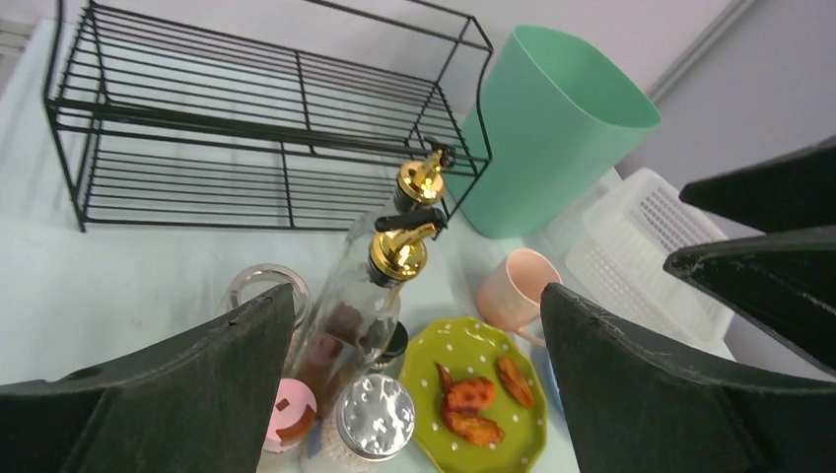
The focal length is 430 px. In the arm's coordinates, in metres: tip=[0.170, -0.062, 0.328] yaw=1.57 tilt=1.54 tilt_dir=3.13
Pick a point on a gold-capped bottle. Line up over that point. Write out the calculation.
Gold-capped bottle: at (343, 344)
Going straight down, the gripper lands at: (300, 439)
Error right in the image: about 0.009 m
Error up in the image: about 0.048 m
Image right, in the arm's axes = (cos(yaw), sin(yaw)) = (cos(1.57), sin(1.57)) = (0.001, 1.000)
Image up, in the arm's axes = (-sin(yaw), cos(yaw)) = (-1.000, 0.001)
Move = error right * image right + error up * image up = 0.009 * (0.001, 1.000) + 0.048 * (-1.000, 0.001) = (-0.048, 0.009) m
Target = tip + move = (0.170, -0.062) + (-0.048, 0.009) = (0.122, -0.053) m
Length of the move = sqrt((-0.048)^2 + 0.009^2) = 0.049 m
Already lined up (within 0.02 m)? 0.049 >= 0.02, so no
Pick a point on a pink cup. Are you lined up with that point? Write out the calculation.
Pink cup: at (512, 288)
Going straight down, the gripper lands at: (300, 439)
Error right in the image: about 0.229 m
Error up in the image: about 0.197 m
Image right, in the arm's axes = (cos(yaw), sin(yaw)) = (cos(1.57), sin(1.57)) = (0.001, 1.000)
Image up, in the arm's axes = (-sin(yaw), cos(yaw)) = (-1.000, 0.001)
Move = error right * image right + error up * image up = 0.229 * (0.001, 1.000) + 0.197 * (-1.000, 0.001) = (-0.197, 0.229) m
Target = tip + move = (0.170, -0.062) + (-0.197, 0.229) = (-0.027, 0.167) m
Length of the move = sqrt((-0.197)^2 + 0.229^2) = 0.302 m
Lined up (within 0.02 m)? 0.302 >= 0.02, so no
